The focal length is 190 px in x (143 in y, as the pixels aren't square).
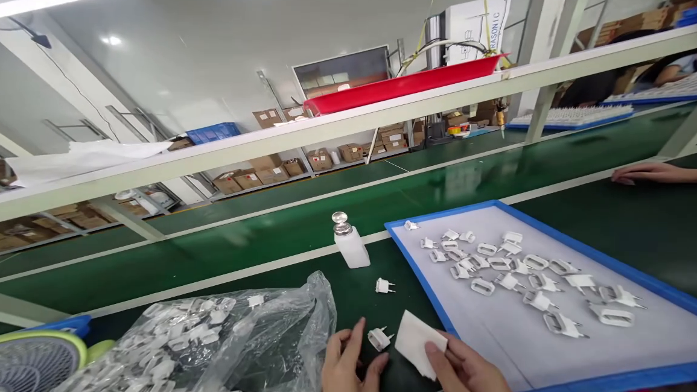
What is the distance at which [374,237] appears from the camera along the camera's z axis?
55.3 cm

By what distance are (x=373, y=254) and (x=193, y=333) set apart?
17.92 inches

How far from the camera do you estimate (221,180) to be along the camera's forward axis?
10.772ft

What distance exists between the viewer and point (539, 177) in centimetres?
126.4

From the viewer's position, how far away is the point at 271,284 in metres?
0.523

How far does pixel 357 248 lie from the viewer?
444 mm

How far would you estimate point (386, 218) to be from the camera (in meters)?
1.443

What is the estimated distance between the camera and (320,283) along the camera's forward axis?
1.185 ft

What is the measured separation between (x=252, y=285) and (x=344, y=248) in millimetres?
330

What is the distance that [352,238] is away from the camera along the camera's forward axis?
0.426 m

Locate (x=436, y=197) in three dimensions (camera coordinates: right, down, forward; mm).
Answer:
(912, 19, 1966)

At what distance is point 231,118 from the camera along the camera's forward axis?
9.527 ft

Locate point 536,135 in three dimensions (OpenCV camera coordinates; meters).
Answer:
(0.960, -0.406, 0.981)

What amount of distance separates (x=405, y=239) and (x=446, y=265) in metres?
0.130

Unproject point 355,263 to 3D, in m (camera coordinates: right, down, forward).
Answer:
(0.018, 0.223, 0.468)
